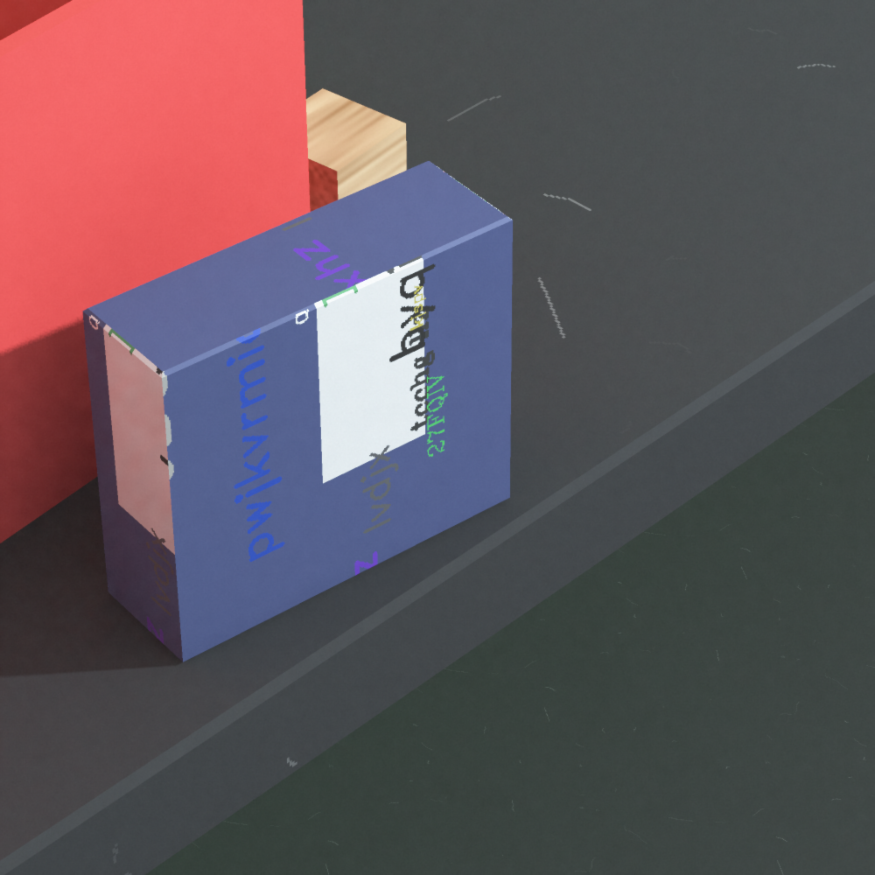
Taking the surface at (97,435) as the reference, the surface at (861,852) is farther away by 978 millimeters.
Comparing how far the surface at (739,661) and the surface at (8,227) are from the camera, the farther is the surface at (739,661).
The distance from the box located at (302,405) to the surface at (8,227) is 73 millimeters.
